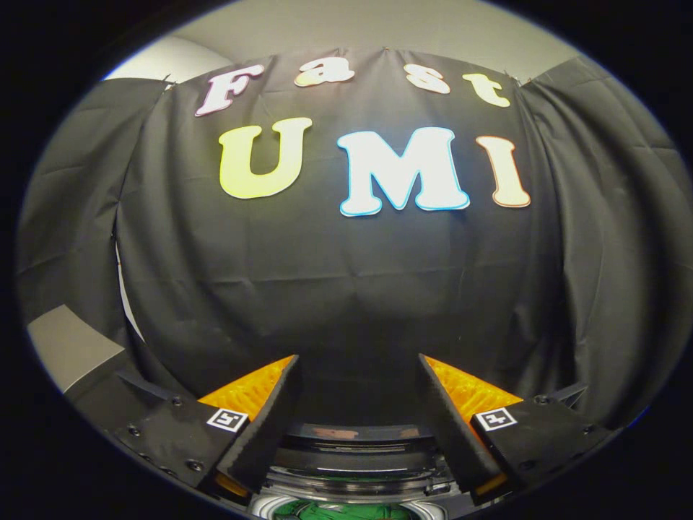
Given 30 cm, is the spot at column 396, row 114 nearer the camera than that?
no
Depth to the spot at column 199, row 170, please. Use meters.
It's roughly 0.650 m from the lens.
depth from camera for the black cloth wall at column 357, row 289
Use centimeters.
Around 64.3 cm.
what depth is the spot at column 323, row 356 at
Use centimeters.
Its depth is about 67.5 cm.
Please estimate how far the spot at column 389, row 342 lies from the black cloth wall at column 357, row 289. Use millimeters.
It comes to 210 mm.
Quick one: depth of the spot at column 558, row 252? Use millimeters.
The camera is 511 mm from the spot at column 558, row 252.
